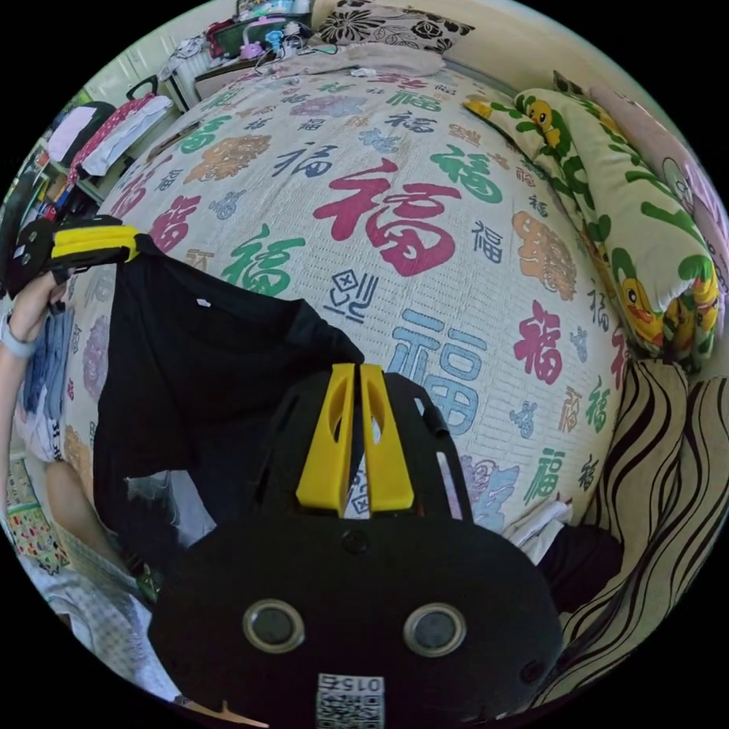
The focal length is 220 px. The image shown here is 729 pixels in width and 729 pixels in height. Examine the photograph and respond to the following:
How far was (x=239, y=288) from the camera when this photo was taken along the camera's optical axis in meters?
0.247

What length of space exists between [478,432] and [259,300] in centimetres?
33.1

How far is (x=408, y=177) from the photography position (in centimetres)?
29.3

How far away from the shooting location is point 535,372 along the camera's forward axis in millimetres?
289

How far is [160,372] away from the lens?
0.780 ft

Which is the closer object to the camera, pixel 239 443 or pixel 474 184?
pixel 239 443

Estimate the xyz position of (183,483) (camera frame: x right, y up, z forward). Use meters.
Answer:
(-0.264, -0.171, 0.229)

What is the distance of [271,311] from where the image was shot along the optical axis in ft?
0.825

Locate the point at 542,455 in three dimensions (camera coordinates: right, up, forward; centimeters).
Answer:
(29.9, -15.0, 28.3)

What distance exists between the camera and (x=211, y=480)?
0.236 meters

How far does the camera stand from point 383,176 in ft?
0.948

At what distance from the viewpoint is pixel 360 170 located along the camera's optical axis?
0.941 feet

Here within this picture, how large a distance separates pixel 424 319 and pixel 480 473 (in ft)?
0.747

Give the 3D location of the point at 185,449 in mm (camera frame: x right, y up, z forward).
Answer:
(-247, -116, 234)

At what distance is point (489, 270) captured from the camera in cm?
29.2

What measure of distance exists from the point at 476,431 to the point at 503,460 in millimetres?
74

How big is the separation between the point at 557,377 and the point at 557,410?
5.7 centimetres

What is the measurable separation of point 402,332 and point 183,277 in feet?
1.044

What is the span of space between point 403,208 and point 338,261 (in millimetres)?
139
